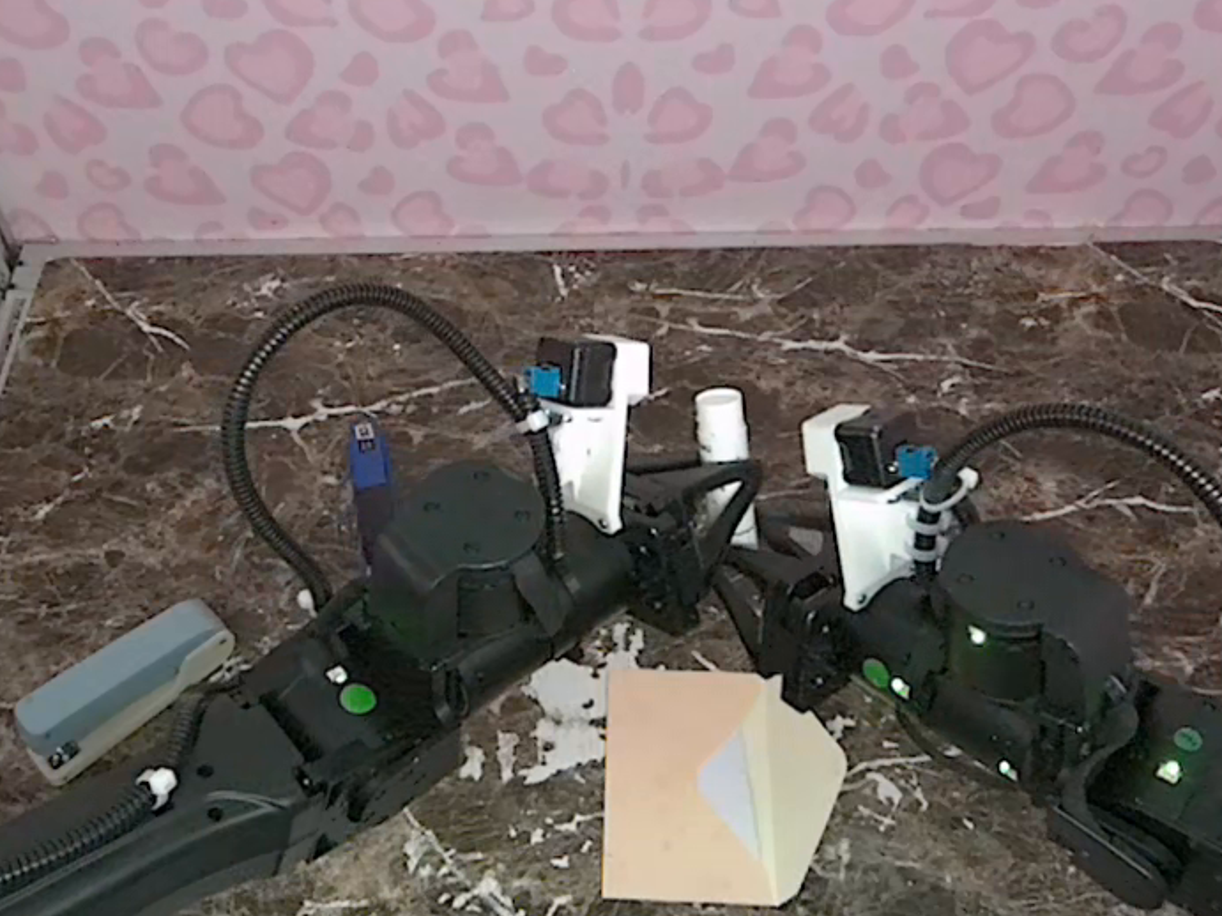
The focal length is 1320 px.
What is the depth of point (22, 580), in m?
1.01
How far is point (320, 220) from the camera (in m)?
1.25
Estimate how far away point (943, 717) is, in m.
0.60
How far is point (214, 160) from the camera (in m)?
1.20
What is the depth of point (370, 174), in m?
1.21
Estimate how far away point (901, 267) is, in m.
1.22
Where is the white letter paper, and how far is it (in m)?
(722, 777), 0.902 m
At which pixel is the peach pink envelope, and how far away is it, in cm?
(715, 794), 90.2 cm
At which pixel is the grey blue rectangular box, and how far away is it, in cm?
(66, 722), 87.7 cm
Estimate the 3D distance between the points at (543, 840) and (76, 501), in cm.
46.9
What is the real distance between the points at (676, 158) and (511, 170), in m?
0.15
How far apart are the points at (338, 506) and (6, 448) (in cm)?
29.0
